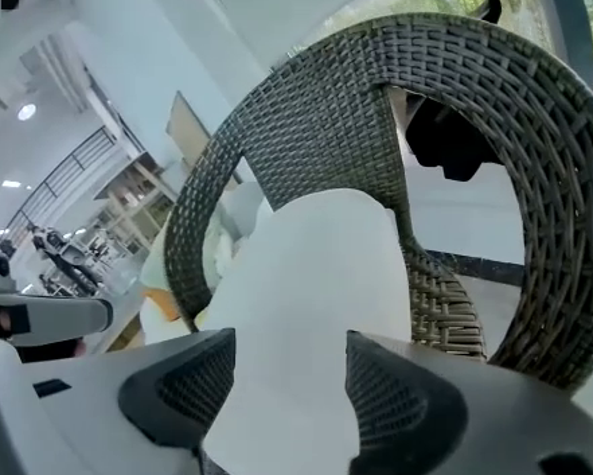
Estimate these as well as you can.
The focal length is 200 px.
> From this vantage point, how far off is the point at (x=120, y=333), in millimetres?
That's 1111 millimeters.
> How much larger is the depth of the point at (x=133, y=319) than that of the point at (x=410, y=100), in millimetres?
Estimated 883 millimeters.
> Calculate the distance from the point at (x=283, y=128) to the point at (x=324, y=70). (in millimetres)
I'd say 120 millimeters.
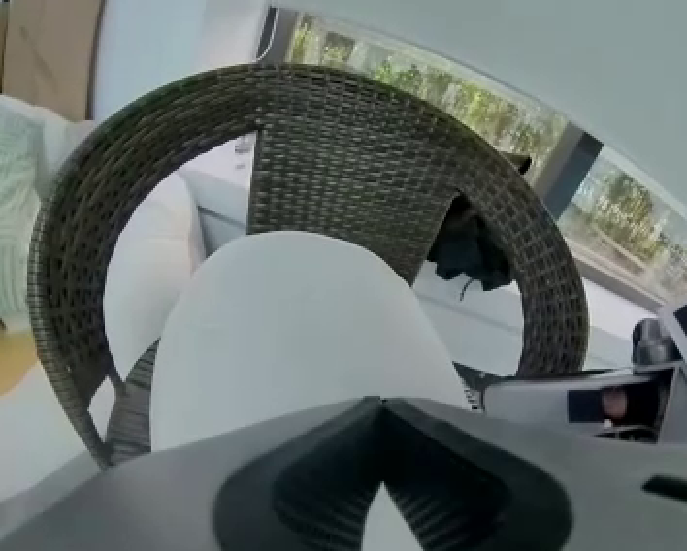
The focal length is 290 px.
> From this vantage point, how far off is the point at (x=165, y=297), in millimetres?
That's 456 millimeters.
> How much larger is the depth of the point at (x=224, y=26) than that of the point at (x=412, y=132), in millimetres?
Estimated 143 millimeters.
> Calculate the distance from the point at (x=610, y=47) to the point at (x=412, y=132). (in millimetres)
I'd say 624 millimeters.
